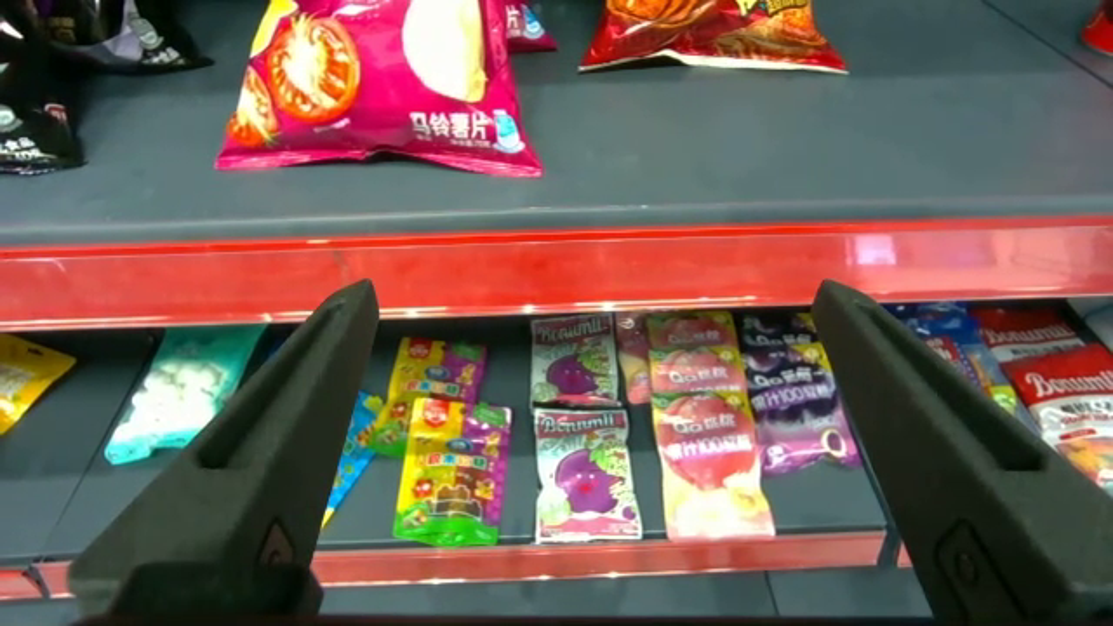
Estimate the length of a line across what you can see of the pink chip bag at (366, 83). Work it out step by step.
Real span ≈ 14.2 cm
Opposite edges: (245, 80), (516, 88)
Span in the image = √((516 - 245)² + (88 - 80)²) = 271 px
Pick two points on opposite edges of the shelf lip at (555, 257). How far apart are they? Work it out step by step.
Real span ≈ 3.9 cm
Opposite edges: (555, 229), (557, 311)
Span in the image = √((557 - 555)² + (311 - 229)²) = 82 px
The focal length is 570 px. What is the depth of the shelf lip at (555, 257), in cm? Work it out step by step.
Depth = focal length · real span / span in the image = 570 · 3.9 / 82 = 27.1 cm
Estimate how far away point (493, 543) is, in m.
0.585
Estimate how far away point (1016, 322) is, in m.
0.735
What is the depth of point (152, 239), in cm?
27.2
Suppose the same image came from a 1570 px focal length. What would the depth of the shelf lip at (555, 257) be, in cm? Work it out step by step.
Depth = focal length · real span / span in the image = 1570 · 3.9 / 82 = 74.7 cm
